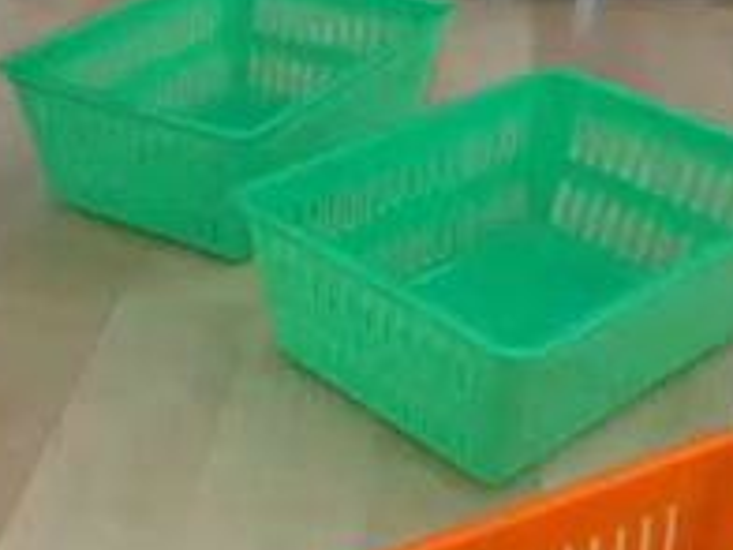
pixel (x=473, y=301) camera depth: 44.7 centimetres
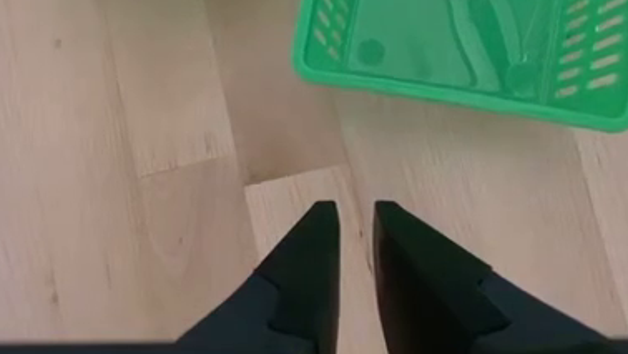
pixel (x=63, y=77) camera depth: 24.2 centimetres
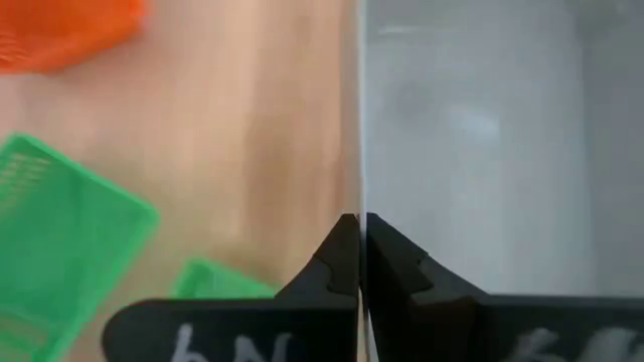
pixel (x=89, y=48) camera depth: 26.3 centimetres
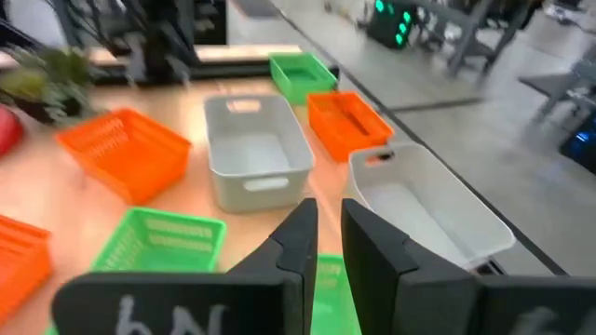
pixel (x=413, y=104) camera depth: 217.3 centimetres
